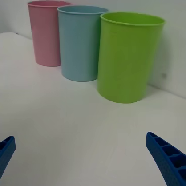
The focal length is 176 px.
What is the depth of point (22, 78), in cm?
60.6
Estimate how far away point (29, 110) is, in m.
0.47
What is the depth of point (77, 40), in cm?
52.0
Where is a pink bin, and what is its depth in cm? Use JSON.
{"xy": [46, 35], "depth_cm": 62.2}
